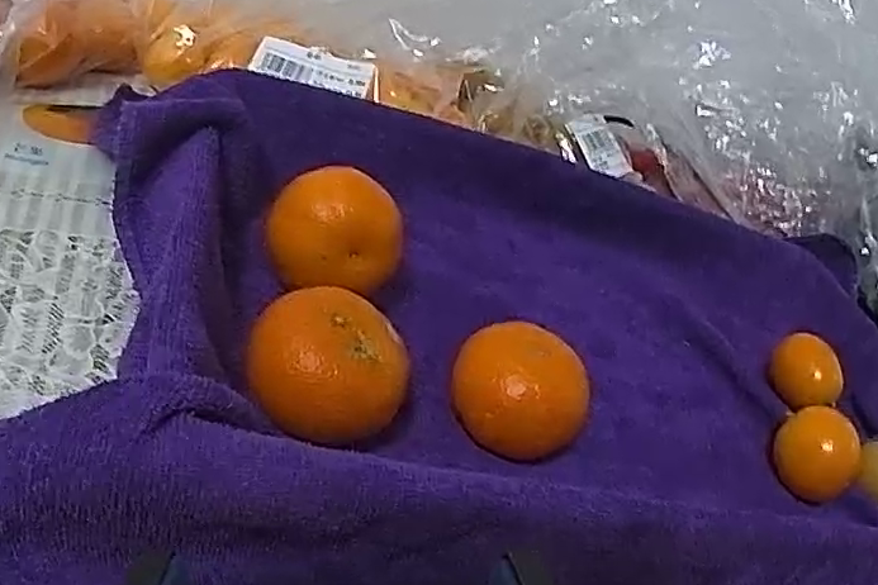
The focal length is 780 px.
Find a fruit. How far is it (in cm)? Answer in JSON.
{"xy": [327, 364], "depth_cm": 18.6}
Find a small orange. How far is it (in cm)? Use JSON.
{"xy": [335, 227], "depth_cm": 22.7}
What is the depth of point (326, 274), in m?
0.231
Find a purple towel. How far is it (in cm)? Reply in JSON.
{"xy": [665, 518], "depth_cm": 17.0}
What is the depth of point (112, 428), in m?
0.139
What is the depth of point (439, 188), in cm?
32.6
